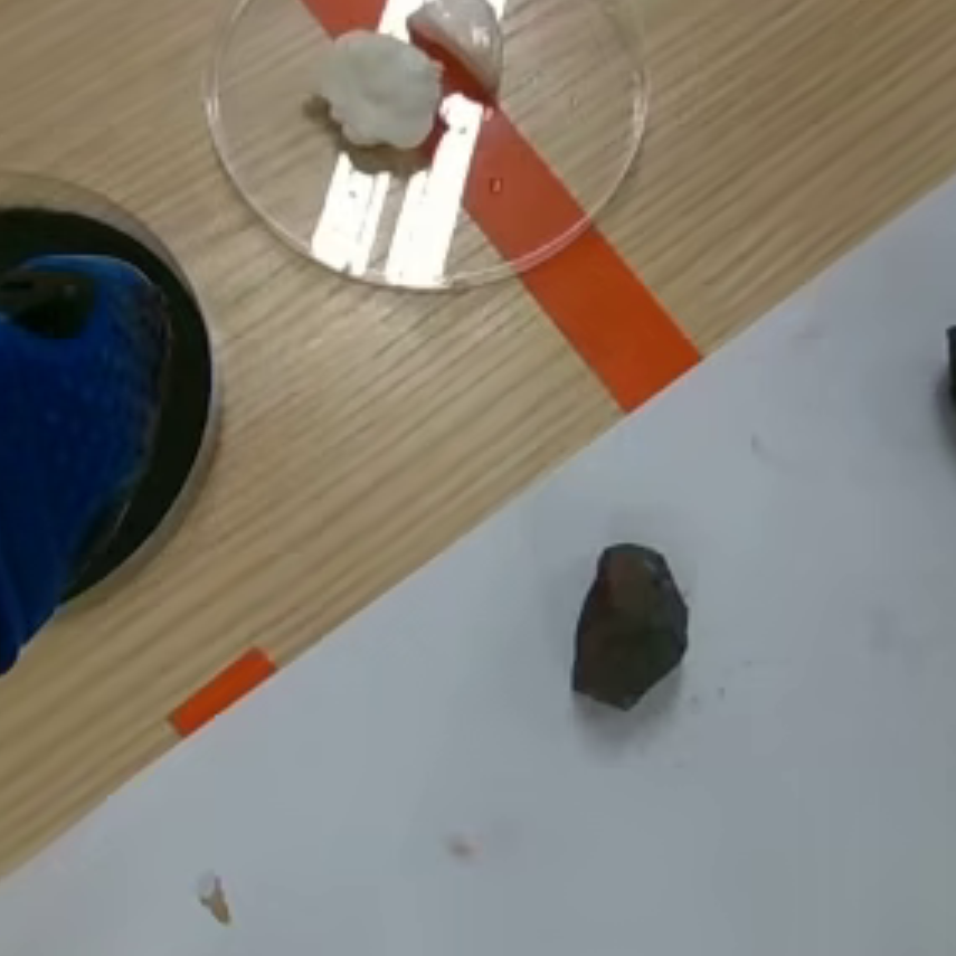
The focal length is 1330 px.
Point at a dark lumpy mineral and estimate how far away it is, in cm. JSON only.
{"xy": [628, 635], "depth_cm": 22.7}
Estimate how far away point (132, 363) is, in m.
0.11
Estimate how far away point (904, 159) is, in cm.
28.4
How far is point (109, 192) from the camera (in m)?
0.27
